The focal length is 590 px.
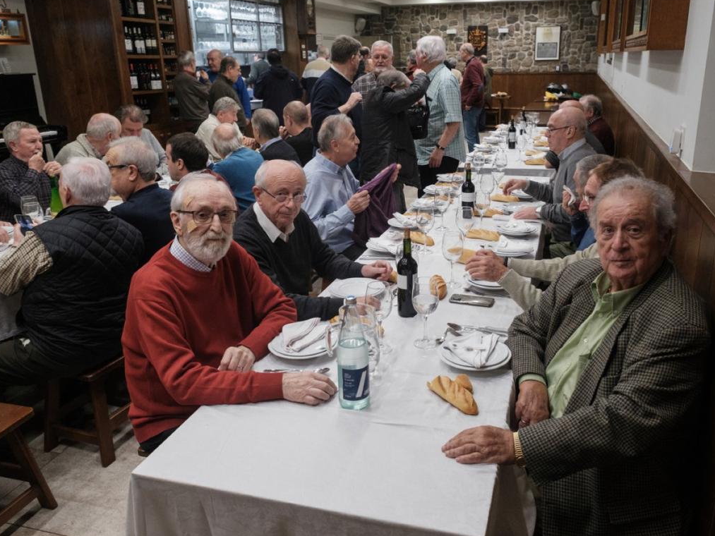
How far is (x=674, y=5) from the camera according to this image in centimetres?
249

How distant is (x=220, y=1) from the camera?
9.06 metres

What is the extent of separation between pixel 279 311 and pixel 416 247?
861mm

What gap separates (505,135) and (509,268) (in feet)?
16.5

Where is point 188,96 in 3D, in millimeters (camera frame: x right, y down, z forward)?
(-2089, -2129, 7304)

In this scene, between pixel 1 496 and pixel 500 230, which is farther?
pixel 500 230

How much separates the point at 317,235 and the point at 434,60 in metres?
3.01

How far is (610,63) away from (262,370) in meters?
7.53

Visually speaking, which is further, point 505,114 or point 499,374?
point 505,114

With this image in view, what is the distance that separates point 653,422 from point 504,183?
2788 millimetres

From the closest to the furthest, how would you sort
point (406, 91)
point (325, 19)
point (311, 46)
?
point (406, 91) → point (311, 46) → point (325, 19)

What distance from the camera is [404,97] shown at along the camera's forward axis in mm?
4276

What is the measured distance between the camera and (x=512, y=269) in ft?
7.83

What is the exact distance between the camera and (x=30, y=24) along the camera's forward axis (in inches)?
266

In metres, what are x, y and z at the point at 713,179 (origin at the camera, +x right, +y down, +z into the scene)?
(1.24, -0.31, 2.04)

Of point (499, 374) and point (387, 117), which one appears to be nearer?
point (499, 374)

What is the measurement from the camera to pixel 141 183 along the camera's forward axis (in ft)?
9.90

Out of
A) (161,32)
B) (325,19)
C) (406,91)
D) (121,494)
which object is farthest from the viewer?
(325,19)

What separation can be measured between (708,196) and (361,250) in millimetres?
1916

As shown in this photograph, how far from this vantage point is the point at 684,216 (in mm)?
2087

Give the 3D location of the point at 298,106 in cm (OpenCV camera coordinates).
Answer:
(-49, -134, 490)

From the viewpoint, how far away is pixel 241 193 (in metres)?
4.03

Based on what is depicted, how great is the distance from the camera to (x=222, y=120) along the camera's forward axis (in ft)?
18.0
